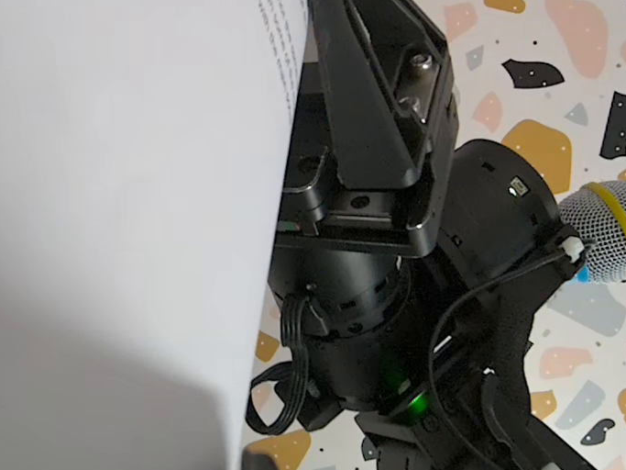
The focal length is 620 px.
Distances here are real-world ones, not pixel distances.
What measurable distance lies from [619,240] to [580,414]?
29.2 cm

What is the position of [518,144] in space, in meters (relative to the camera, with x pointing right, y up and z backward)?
(0.165, 0.074, -0.554)

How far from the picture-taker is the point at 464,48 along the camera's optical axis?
53.1 cm

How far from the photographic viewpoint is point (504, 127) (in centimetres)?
54.9

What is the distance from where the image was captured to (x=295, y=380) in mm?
274

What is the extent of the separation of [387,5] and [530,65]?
39.4 cm

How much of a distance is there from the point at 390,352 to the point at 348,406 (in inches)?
1.39

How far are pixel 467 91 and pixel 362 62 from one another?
39.4 centimetres

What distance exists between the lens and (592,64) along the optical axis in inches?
21.72

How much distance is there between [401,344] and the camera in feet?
0.880

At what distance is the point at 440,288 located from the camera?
27.5 centimetres

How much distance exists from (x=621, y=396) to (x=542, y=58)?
10.95 inches

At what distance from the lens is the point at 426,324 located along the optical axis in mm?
279

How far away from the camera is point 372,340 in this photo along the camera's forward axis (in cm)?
25.7

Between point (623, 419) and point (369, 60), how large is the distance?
539 millimetres

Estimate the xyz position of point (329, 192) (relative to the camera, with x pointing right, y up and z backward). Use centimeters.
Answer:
(0.3, 1.3, -19.9)

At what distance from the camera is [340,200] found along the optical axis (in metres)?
0.200

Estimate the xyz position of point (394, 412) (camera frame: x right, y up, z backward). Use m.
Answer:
(0.029, -0.065, -0.273)
